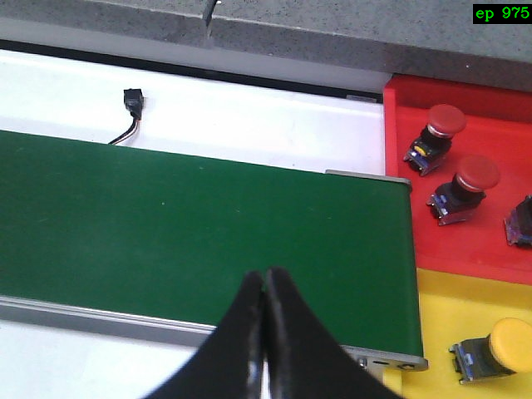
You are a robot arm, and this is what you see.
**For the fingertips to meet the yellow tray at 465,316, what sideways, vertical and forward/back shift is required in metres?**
Relative to the jaws and in their own frame, the yellow tray at 465,316 is 0.177m to the right, 0.166m down and 0.212m forward.

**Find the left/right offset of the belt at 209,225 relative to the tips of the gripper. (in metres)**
In the left-right direction, the belt at 209,225 is displaced from the claw by 0.049m to the left.

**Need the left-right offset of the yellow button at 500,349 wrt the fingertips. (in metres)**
The sideways correction needed to align the end effector with the yellow button at 500,349 is 0.160m to the right.

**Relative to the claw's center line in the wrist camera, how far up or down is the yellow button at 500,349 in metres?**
In the wrist view, the vertical jog that puts the tool tip in line with the yellow button at 500,349 is 0.133m down.

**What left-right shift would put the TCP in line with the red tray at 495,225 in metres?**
Measured sideways from the fingers, the position of the red tray at 495,225 is 0.234m to the right.

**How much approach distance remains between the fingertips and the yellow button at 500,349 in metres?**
Projected onto the approach axis, the distance from the fingertips to the yellow button at 500,349 comes to 0.132m.

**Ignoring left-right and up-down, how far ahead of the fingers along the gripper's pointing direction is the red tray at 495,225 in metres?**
The approach-axis offset between the TCP and the red tray at 495,225 is 0.290m.

